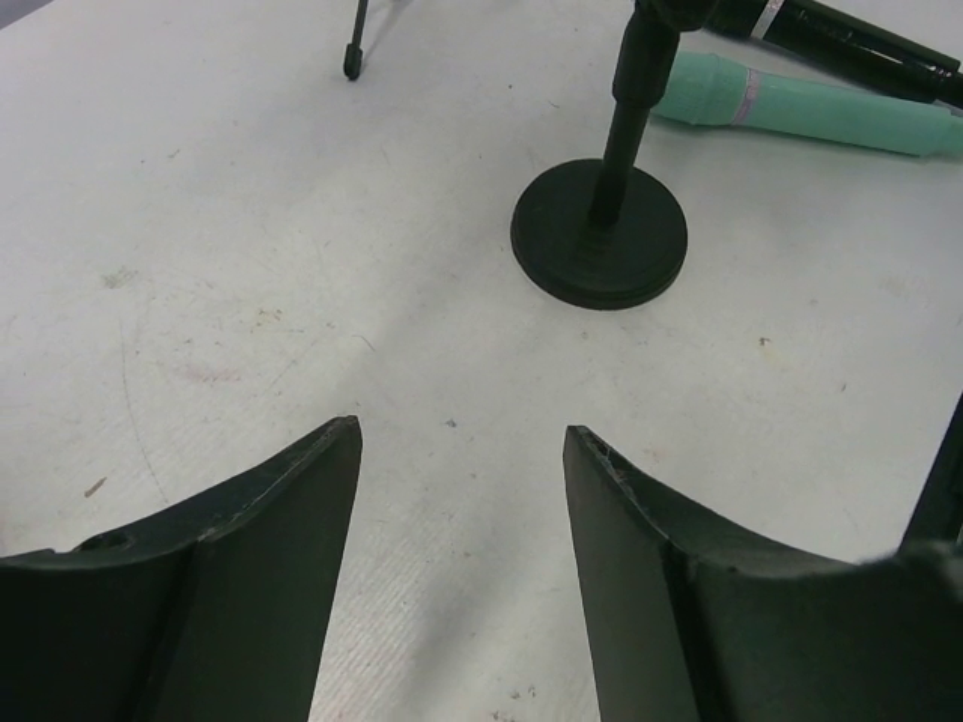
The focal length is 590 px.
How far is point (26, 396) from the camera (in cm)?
32.2
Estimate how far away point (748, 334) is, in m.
0.35
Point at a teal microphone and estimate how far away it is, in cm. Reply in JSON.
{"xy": [713, 91], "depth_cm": 39.1}
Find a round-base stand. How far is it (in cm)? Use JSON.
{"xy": [604, 269], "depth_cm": 35.1}
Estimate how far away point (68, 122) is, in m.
0.41
